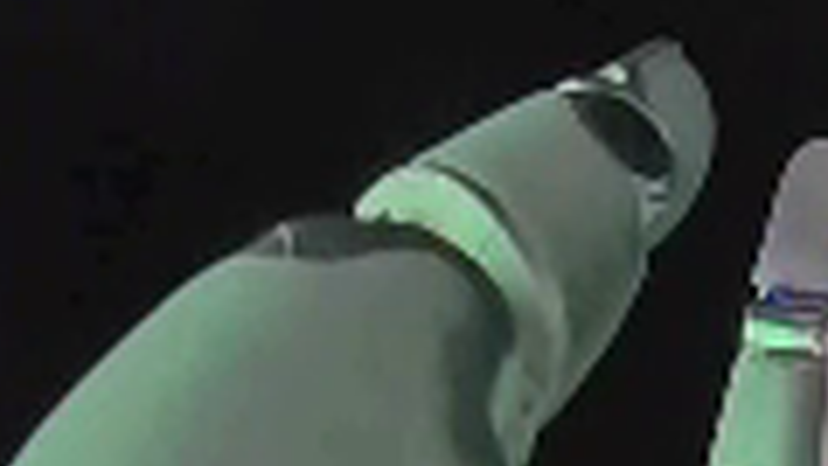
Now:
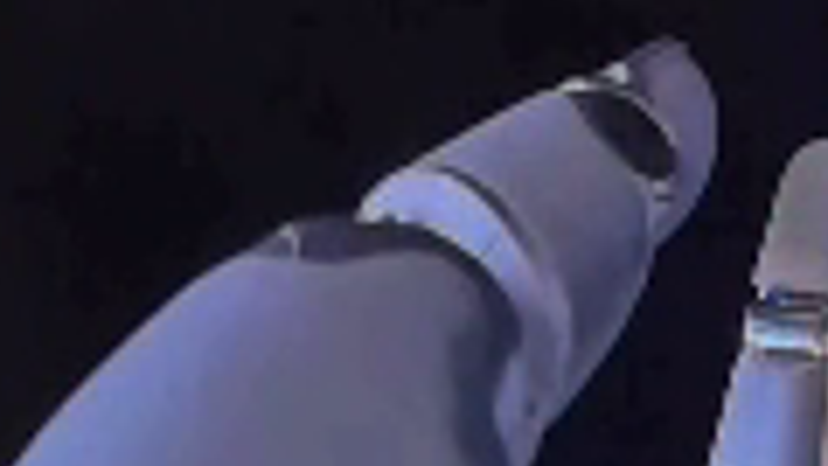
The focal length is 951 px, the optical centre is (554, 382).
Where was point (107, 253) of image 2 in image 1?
[122, 232]
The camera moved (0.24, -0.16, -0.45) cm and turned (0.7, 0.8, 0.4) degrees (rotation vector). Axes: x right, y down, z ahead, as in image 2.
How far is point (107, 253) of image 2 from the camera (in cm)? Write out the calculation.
In image 1: (122, 232)
Lens distortion: too large to triangulate
Depth by eye ≈ 73.8 cm
